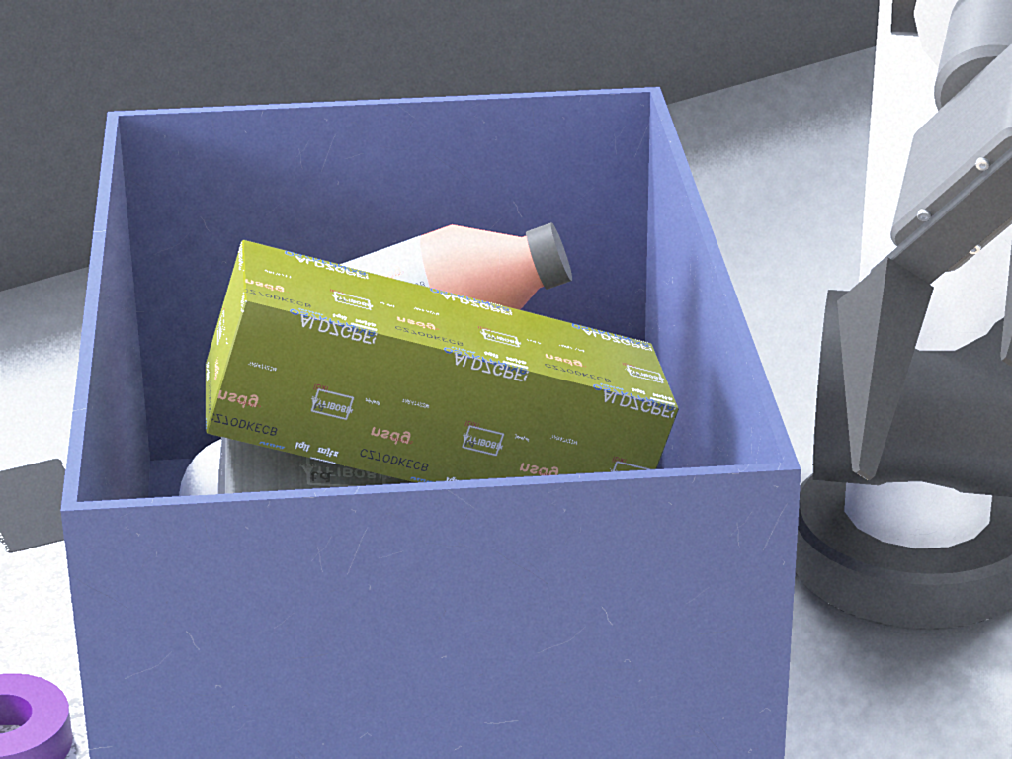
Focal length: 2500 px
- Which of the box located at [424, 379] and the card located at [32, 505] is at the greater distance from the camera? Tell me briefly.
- Probably the card.
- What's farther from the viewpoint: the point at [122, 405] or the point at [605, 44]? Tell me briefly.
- Looks like the point at [605, 44].
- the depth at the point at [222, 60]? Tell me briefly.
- Estimated at 166 centimeters.
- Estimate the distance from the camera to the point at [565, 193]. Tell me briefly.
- Depth: 139 centimeters.
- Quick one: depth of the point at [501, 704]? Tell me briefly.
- Somewhere near 107 centimeters.
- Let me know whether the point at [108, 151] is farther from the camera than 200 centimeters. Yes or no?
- No.
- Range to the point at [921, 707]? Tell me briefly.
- It's 124 centimeters away.
